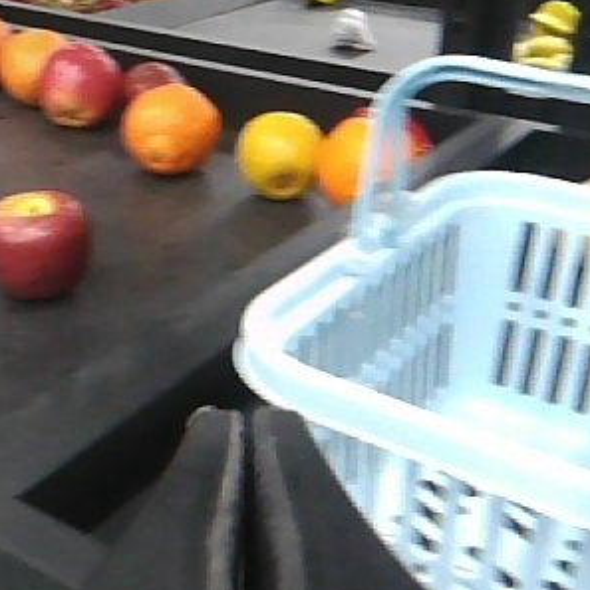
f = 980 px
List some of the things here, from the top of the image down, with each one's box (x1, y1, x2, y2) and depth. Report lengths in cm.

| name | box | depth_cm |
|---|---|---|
| red apple | [38, 42, 123, 127] | 110.7 |
| red apple | [123, 62, 185, 103] | 112.4 |
| orange fruit | [119, 83, 222, 175] | 96.5 |
| yellow fruit | [234, 111, 324, 201] | 91.2 |

